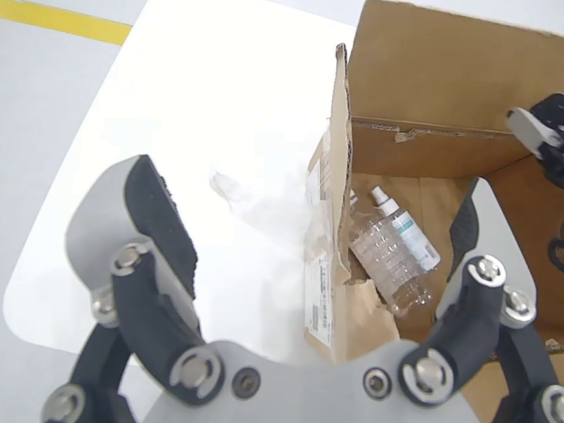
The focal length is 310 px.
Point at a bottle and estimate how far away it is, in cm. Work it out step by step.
Position in the image: (405, 225)
Opposite edges: (376, 187), (435, 266)
Span in the image = √((435 - 376)² + (266 - 187)²) = 99 px
Actual span ≈ 13.6 cm
Distance = focal length × actual span / span in the image = 310 × 13.6 / 99 = 42.6 cm
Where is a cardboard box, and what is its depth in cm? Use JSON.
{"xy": [422, 97], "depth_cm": 32.4}
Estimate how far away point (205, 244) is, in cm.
40.5
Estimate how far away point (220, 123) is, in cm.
46.4
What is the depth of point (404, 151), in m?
0.410
